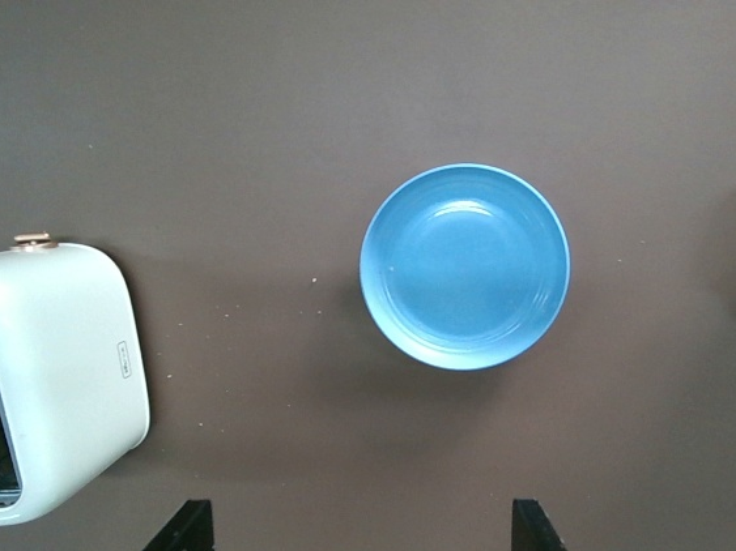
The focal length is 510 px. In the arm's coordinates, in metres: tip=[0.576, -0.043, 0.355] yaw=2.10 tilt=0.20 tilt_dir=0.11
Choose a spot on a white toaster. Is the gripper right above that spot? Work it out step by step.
White toaster: at (59, 372)
Where the gripper would land: (415, 284)
Error right in the picture ~ -0.294 m
Error up in the picture ~ -0.048 m
Picture right, in the arm's axes = (cos(yaw), sin(yaw)) = (cos(2.10), sin(2.10)) = (-0.505, 0.863)
Picture up, in the arm's axes = (-sin(yaw), cos(yaw)) = (-0.863, -0.505)
Move = error right * picture right + error up * picture up = -0.294 * (-0.505, 0.863) + (-0.048) * (-0.863, -0.505) = (0.190, -0.229) m
New position = tip + move = (0.576, -0.043) + (0.190, -0.229) = (0.766, -0.272) m
Length of the move = sqrt(0.190**2 + (-0.229)**2) = 0.298 m
Lined up (within 0.02 m)? 0.298 >= 0.02, so no
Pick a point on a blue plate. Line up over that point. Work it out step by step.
Blue plate: at (466, 251)
Where the gripper would land: (415, 284)
Error right in the picture ~ 0.050 m
Error up in the picture ~ 0.033 m
Picture right, in the arm's axes = (cos(yaw), sin(yaw)) = (cos(2.10), sin(2.10)) = (-0.505, 0.863)
Picture up, in the arm's axes = (-sin(yaw), cos(yaw)) = (-0.863, -0.505)
Move = error right * picture right + error up * picture up = 0.050 * (-0.505, 0.863) + 0.033 * (-0.863, -0.505) = (-0.054, 0.026) m
New position = tip + move = (0.576, -0.043) + (-0.054, 0.026) = (0.522, -0.017) m
Length of the move = sqrt((-0.054)**2 + 0.026**2) = 0.060 m
Already lined up (within 0.02 m)? 0.060 >= 0.02, so no
